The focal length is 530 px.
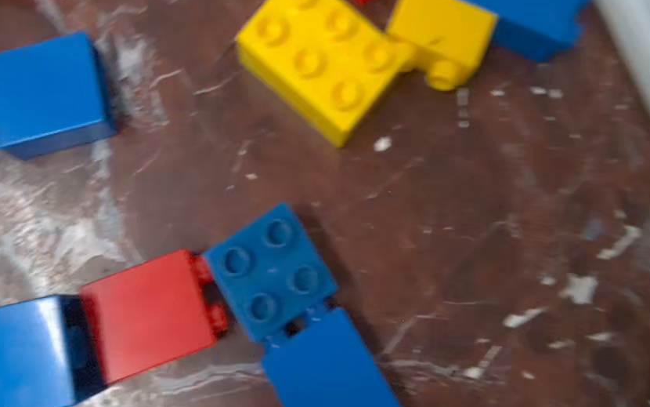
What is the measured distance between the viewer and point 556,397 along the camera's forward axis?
0.19 m

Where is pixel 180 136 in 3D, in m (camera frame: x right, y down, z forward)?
(-0.055, -0.023, 0.193)

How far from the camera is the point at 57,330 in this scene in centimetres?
14.8

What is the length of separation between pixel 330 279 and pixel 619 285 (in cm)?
10.4

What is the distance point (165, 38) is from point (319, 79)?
0.210ft

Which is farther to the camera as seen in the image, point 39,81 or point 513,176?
point 513,176

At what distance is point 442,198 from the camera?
199 mm

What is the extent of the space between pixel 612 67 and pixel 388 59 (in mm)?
88

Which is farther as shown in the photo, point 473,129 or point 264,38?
point 473,129

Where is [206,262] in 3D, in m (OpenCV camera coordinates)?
(-0.041, 0.019, 0.174)

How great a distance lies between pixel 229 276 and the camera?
6.47 inches

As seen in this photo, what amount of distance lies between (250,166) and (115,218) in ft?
0.17

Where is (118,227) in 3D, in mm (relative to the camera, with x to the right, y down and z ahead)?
(-76, 8, 185)

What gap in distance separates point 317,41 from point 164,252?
87 millimetres

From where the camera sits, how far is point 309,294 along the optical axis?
17.0 centimetres

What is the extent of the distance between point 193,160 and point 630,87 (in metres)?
0.16

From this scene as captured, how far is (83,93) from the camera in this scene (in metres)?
0.18

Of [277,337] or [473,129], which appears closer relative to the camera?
[277,337]

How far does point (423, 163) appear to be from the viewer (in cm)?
20.0

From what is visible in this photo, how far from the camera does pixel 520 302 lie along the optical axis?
19.6 centimetres

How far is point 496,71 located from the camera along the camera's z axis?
0.21 meters
